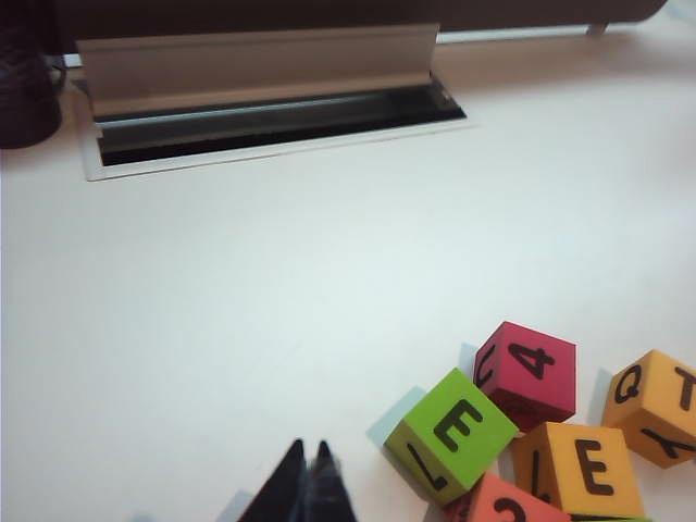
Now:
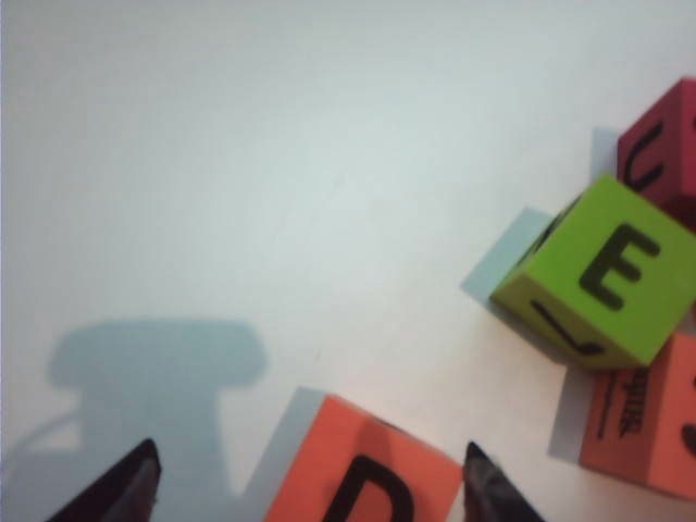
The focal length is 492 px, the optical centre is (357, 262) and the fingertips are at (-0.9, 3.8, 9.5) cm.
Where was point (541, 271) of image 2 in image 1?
[412, 420]
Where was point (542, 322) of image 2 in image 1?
[413, 462]
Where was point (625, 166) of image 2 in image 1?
[478, 369]
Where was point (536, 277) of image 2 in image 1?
[409, 424]
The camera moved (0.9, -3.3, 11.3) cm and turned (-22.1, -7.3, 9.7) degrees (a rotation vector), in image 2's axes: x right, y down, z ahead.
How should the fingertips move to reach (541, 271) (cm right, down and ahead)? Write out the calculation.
Same point in image 1: (412, 420)
Lens distortion: small
Corrected for the turn = (412, 420) rotated by (22.1, 7.3, -9.7) degrees = (483, 211)
Disparity in y = 211 − 271 = -60 px
Pixels from centre = 211 − 262 = -51 px
Depth = (focal length × move down − pixels from centre × move ahead) / disparity = (492 × (-3.3) − (-51) × 11.3) / (-60) = (-1623.6 − (-576.3)) / (-60) = -1047.3 / (-60) = 17.5 cm
Right of the camera = (x − centre x) × depth / focal length = (541 − 357) × 17.5 / 492 = 6.5 cm
Down from the camera = (y − centre y) × depth / focal length = (271 − 262) × 17.5 / 492 = 0.3 cm
From the fingertips = (right, down, depth) − fingertips = (6.5, 0.3, 17.5) − (-0.9, 3.8, 9.5) = (7.4, -3.5, 8.0) cm
Between the fingers? no
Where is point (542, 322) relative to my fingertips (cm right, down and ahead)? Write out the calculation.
Same point in image 1: (413, 462)
Lens distortion: small
Corrected for the turn = (413, 462) rotated by (22.1, 7.3, -9.7) degrees = (488, 248)
Disparity in y = 248 − 322 = -74 px
Pixels from centre = 248 − 262 = -14 px
Depth = (focal length × move down − pixels from centre × move ahead) / disparity = (492 × (-3.3) − (-14) × 11.3) / (-74) = (-1623.6 − (-158.2)) / (-74) = -1465.4 / (-74) = 19.8 cm
Right of the camera = (x − centre x) × depth / focal length = (542 − 357) × 19.8 / 492 = 7.4 cm
Down from the camera = (y − centre y) × depth / focal length = (322 − 262) × 19.8 / 492 = 2.4 cm
From the fingertips = (right, down, depth) − fingertips = (7.4, 2.4, 19.8) − (-0.9, 3.8, 9.5) = (8.3, -1.4, 10.3) cm
Between the fingers? no
